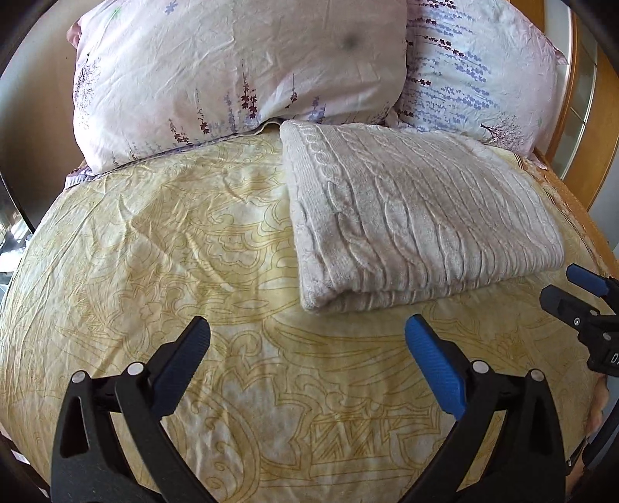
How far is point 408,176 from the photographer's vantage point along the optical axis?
0.142 meters

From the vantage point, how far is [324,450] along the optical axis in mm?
86

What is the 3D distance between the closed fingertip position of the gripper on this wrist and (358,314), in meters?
0.030

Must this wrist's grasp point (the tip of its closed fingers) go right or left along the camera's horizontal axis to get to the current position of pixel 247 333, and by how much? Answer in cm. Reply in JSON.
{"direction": "left", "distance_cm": 3.5}

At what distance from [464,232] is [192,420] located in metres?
0.189

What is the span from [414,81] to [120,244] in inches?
18.07

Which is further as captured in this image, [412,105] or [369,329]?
[412,105]

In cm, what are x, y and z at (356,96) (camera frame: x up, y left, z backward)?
(21.1, -6.5, -26.8)

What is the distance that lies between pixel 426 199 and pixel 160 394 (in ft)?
0.548

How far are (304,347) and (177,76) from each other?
30.2 centimetres

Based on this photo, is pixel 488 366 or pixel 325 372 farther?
pixel 325 372

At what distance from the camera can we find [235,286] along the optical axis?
0.148m

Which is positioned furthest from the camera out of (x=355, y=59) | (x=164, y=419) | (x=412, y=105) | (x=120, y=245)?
(x=412, y=105)

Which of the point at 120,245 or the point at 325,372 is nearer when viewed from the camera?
the point at 325,372

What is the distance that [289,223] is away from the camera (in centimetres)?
18.0

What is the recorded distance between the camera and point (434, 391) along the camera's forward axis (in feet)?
0.240

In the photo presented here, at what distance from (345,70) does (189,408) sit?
1.185 feet

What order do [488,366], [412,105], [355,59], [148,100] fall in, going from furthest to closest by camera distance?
[412,105], [355,59], [148,100], [488,366]

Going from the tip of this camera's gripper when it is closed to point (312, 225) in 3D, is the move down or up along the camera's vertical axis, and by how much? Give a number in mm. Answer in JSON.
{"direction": "up", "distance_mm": 50}

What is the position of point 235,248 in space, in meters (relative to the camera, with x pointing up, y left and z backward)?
(0.003, 0.053, -0.169)

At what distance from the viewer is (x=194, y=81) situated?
19.8 centimetres

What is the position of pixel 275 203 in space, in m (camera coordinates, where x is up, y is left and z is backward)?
(0.041, 0.027, -0.194)

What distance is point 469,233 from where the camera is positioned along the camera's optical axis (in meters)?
0.125

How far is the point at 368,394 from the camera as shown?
0.105 m

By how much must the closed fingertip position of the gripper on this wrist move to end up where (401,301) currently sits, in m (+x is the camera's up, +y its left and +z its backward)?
(0.005, -0.057, -0.004)

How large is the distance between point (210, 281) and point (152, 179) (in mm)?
188

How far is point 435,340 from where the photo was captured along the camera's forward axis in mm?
83
